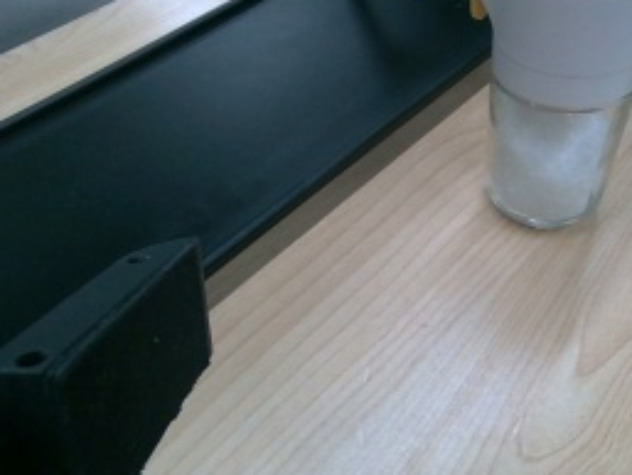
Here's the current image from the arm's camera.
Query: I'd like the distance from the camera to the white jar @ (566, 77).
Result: ~196 mm
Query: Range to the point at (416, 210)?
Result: ~285 mm
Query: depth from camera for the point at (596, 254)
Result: ~245 mm
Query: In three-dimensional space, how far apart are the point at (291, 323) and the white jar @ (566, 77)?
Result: ~161 mm
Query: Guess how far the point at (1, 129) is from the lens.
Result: ~353 mm
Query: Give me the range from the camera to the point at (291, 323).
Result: ~255 mm
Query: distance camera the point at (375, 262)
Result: ~268 mm
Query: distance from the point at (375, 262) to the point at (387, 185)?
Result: ~54 mm
